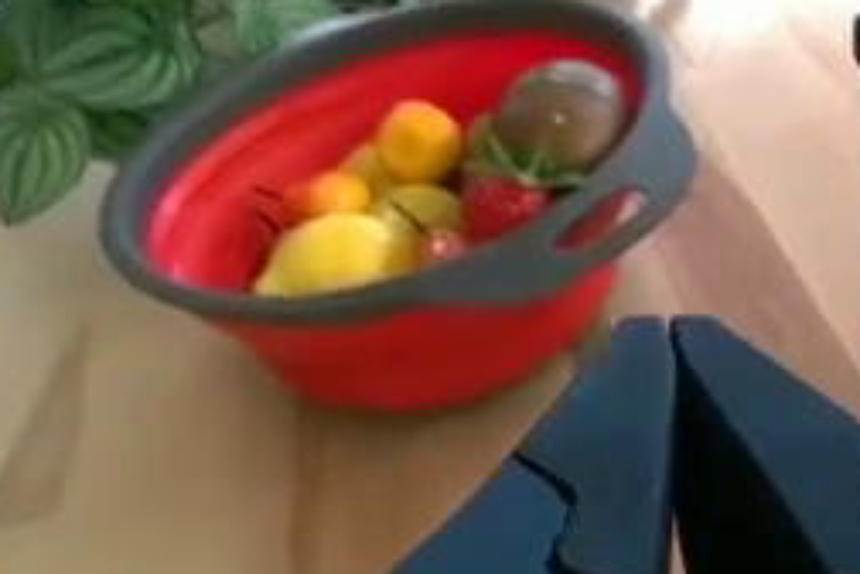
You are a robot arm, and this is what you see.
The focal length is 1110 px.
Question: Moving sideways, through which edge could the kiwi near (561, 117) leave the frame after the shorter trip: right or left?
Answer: Right

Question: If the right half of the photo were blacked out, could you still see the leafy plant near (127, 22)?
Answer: Yes

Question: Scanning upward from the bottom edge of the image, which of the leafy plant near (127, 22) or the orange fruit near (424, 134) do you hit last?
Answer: The leafy plant

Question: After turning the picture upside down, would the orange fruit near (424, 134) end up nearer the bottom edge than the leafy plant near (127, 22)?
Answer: No

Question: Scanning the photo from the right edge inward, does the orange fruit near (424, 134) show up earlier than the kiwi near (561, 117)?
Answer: No

